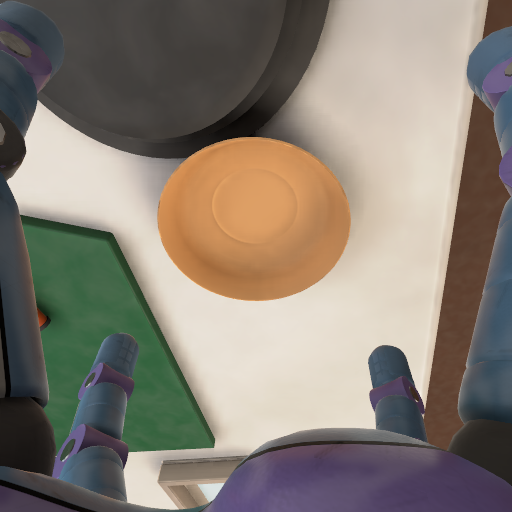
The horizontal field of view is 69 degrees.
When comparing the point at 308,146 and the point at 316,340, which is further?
the point at 316,340

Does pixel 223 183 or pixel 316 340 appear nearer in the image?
pixel 223 183

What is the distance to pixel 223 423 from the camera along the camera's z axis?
669mm

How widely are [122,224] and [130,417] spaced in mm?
379

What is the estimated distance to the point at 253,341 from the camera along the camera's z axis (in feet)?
1.74

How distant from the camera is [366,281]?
45.7 centimetres

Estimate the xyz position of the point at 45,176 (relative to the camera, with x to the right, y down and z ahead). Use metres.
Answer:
(-0.218, -0.082, 0.383)

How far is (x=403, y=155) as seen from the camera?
35.9 centimetres

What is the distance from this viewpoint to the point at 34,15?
0.11m

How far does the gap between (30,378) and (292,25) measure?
0.965ft

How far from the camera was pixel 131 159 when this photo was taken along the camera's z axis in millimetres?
370

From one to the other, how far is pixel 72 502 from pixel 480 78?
0.470ft

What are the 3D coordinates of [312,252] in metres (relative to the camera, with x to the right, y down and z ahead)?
(0.062, -0.004, 0.403)

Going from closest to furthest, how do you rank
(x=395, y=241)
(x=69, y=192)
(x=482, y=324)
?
1. (x=482, y=324)
2. (x=69, y=192)
3. (x=395, y=241)

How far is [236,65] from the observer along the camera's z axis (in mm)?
266

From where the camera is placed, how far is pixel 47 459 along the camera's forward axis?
5.3 centimetres

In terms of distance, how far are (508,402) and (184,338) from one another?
0.51 m

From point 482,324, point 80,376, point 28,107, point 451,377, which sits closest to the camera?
point 482,324

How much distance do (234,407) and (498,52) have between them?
62.7cm

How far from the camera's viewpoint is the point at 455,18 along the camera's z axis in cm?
29.1

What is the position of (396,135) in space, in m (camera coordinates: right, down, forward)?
(0.132, -0.113, 0.348)

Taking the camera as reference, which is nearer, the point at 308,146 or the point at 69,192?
the point at 308,146

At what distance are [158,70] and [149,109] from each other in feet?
0.10
